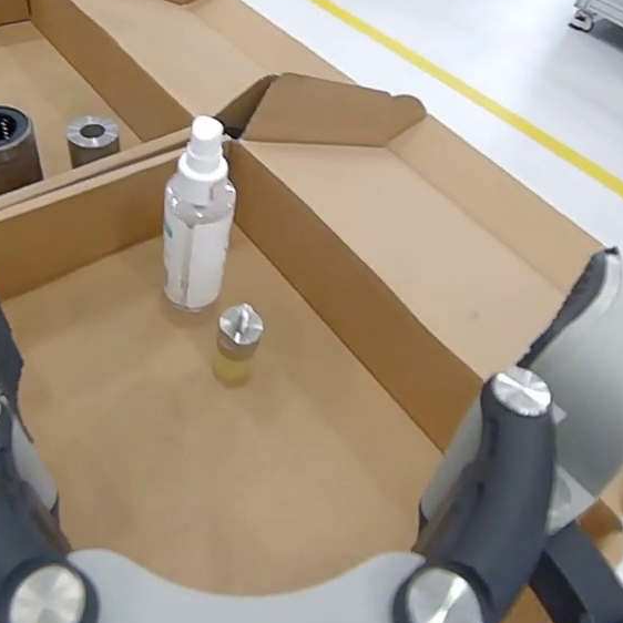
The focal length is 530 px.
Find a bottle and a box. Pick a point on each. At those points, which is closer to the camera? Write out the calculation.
Bottle: at (202, 198), depth ≈ 29.2 cm
Box: at (399, 267), depth ≈ 34.4 cm
Compare the depths: 29.2 < 34.4
Closer: bottle
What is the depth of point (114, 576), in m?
0.060
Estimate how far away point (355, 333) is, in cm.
35.5
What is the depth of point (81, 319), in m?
0.347
